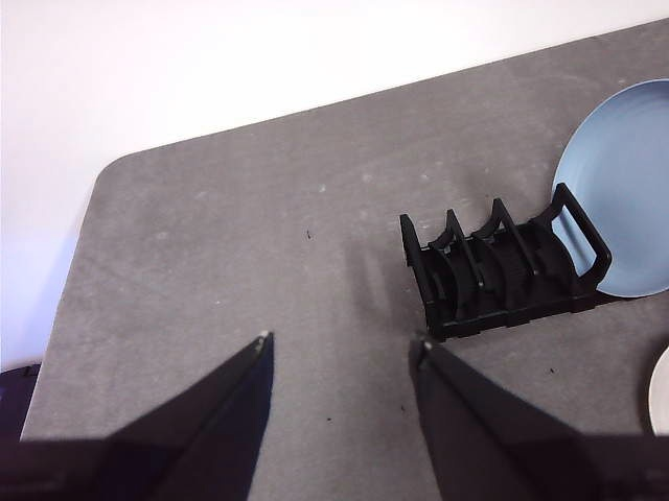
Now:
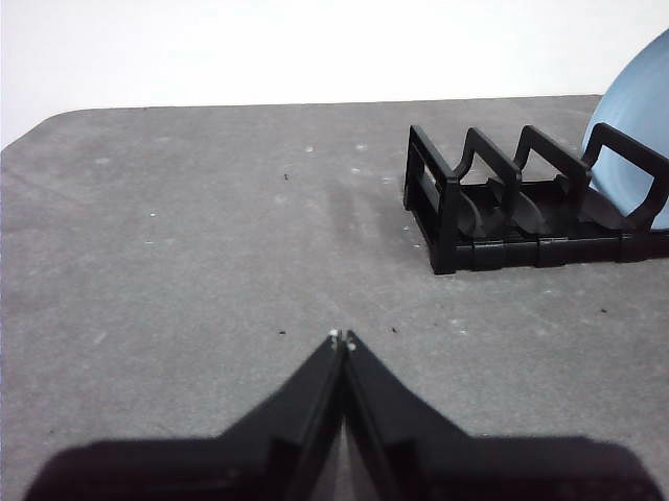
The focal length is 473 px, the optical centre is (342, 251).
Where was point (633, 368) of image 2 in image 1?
hidden
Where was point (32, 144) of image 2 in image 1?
[100, 220]
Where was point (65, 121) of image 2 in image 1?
[114, 179]
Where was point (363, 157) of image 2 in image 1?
[369, 192]
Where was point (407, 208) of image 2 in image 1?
[408, 265]
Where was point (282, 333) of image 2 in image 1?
[329, 419]
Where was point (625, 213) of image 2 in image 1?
[578, 273]
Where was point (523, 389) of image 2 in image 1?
hidden
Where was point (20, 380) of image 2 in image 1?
hidden
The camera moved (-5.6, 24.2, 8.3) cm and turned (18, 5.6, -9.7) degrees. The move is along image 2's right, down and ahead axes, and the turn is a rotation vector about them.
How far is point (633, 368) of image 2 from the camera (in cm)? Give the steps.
In image 1: hidden, so can't triangulate
Estimated depth ≈ 28.5 cm
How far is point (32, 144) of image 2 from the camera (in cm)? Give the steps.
In image 1: (100, 220)
Lens distortion: small
Corrected for the turn = (100, 220) rotated by (-18, -5.6, 9.7) degrees = (30, 325)
Shift in y = 325 - 144 = 181 px
Pixels from centre = 325 - 251 = 74 px
Depth = (focal length × move down - pixels from centre × move ahead) / shift = (473 × 24.2 - 74 × 8.3) / 181 = (11446.6 - 614.2) / 181 = 10832.4 / 181 = 59.8 cm
